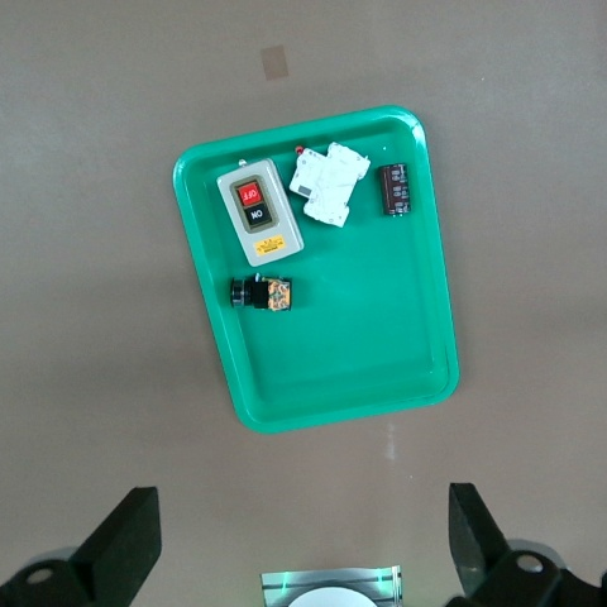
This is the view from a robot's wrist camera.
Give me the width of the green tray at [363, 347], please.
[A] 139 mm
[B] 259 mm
[B]
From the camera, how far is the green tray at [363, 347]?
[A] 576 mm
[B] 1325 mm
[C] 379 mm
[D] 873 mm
[A]
